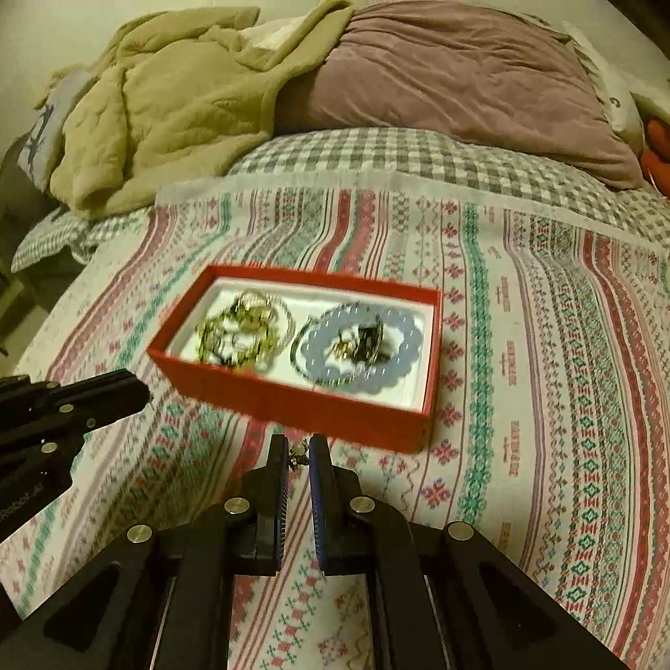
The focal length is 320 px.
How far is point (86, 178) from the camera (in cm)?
45.4
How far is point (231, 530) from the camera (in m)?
0.072
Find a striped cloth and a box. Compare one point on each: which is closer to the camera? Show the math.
Striped cloth: pixel (566, 301), depth ≈ 21.7 cm
Box: pixel (394, 419), depth ≈ 15.5 cm
Depths: 15.5 < 21.7
Answer: box
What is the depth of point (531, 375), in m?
0.194
